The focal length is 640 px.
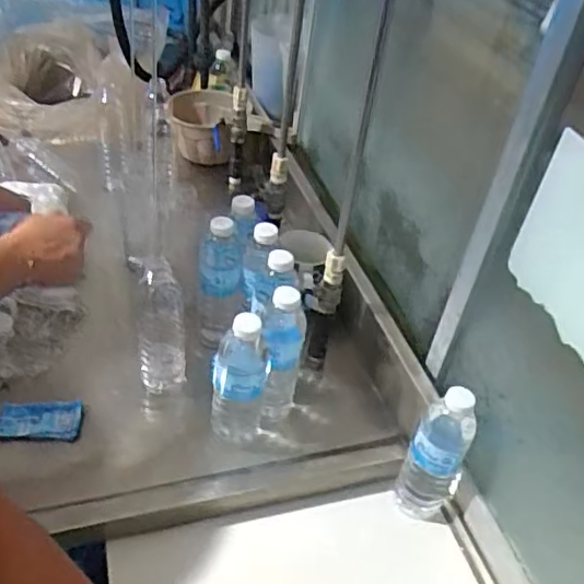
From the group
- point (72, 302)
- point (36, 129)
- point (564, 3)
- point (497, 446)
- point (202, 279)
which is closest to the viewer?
point (564, 3)

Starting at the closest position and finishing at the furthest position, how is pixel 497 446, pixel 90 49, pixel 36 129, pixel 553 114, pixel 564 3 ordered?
1. pixel 564 3
2. pixel 553 114
3. pixel 497 446
4. pixel 36 129
5. pixel 90 49

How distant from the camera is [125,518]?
722mm

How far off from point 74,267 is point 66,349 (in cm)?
22.1

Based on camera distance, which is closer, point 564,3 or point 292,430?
point 564,3

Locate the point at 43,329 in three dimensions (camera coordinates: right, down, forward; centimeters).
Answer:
(-35.6, 5.4, 89.9)

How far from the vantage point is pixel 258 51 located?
129.7 centimetres

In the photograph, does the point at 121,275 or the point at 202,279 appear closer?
the point at 202,279

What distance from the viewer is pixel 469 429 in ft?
2.337

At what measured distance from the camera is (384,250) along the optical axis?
1.074 meters

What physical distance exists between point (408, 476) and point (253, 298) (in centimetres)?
30.2

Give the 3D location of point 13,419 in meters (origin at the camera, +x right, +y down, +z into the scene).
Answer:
(-0.346, 0.158, 0.786)

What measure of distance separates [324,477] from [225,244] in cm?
32.7

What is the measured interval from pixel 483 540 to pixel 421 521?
81 mm

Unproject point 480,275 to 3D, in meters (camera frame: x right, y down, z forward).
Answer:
(0.215, -0.020, 0.739)

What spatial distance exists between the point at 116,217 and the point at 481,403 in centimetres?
74.8

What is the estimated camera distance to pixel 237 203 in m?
0.867

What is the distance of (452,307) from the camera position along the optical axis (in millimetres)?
767

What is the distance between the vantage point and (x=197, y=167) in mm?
1240

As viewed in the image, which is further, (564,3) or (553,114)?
(553,114)

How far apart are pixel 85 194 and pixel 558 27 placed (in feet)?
2.940

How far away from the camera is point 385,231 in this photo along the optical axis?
104.4cm

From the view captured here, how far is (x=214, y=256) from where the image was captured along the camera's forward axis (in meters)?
0.873
